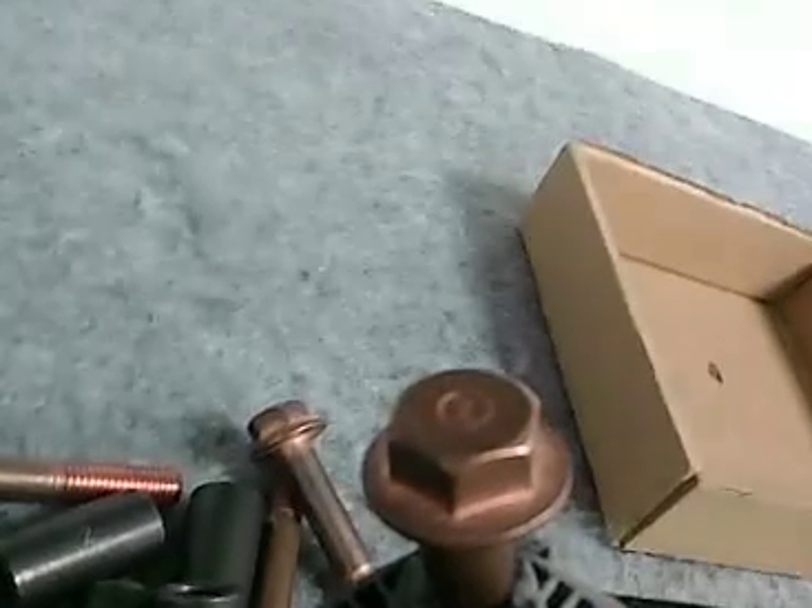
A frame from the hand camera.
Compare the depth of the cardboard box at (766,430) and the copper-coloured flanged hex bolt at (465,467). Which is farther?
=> cardboard box
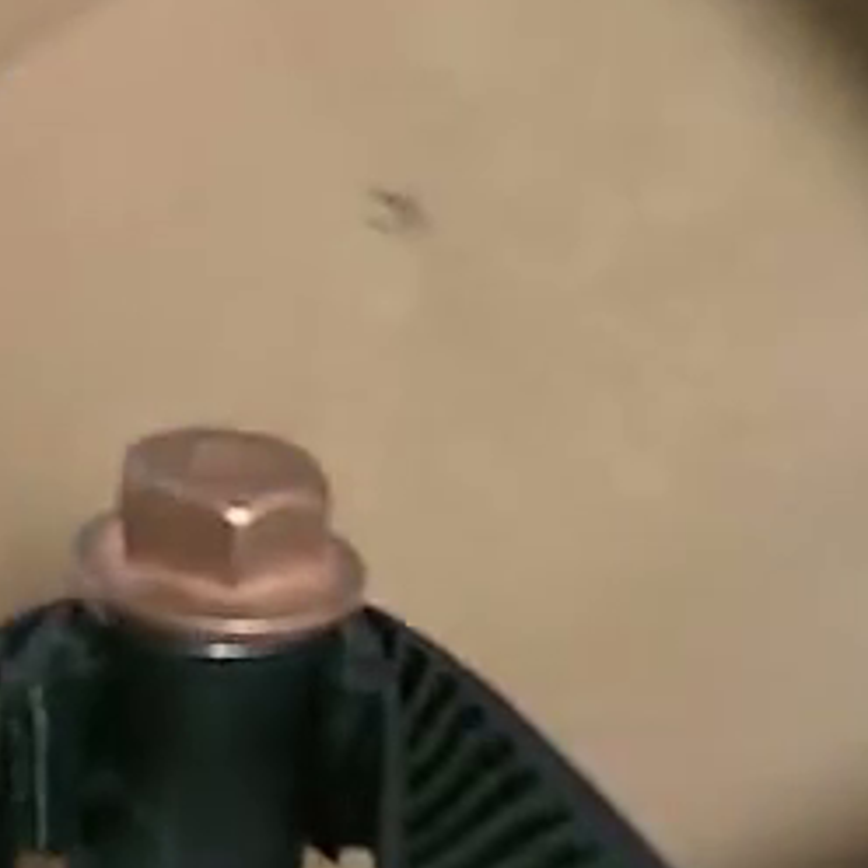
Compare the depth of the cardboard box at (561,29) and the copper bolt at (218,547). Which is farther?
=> cardboard box
